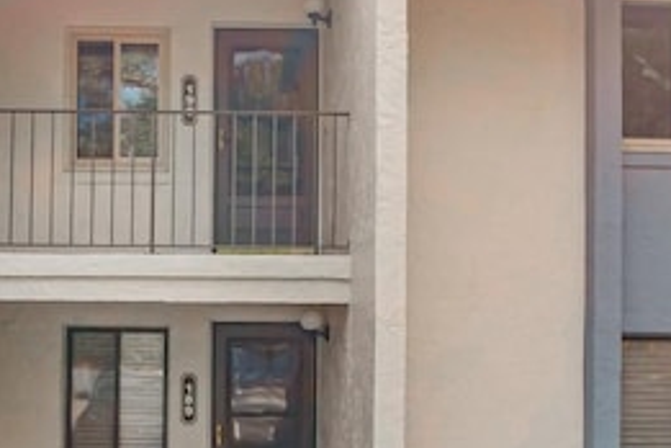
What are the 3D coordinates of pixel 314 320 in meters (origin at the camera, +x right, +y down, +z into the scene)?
(-0.23, 0.99, 8.86)

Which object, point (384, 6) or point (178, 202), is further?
point (178, 202)

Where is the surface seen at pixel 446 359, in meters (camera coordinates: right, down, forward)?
(1.03, 1.31, 8.53)

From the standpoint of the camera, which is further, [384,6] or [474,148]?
[474,148]

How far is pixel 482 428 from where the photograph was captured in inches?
335

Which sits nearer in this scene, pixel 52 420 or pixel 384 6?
pixel 384 6

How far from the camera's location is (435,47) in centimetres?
877

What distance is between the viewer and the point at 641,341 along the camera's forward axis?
892 centimetres

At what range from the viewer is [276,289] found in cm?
777

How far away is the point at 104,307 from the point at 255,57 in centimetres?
315

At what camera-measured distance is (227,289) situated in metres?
7.66

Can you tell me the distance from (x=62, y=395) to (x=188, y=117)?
10.7 feet

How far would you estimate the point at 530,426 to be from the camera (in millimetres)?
8587

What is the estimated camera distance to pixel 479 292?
8643mm

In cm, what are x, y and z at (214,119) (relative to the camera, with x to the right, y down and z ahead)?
(-131, -110, 930)

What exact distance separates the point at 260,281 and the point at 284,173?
1964mm

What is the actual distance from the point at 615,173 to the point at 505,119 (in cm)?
112

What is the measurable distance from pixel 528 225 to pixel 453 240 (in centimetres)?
73

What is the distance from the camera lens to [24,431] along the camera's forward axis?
8.87m

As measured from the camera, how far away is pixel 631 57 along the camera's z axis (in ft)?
30.1

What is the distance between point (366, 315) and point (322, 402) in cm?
233
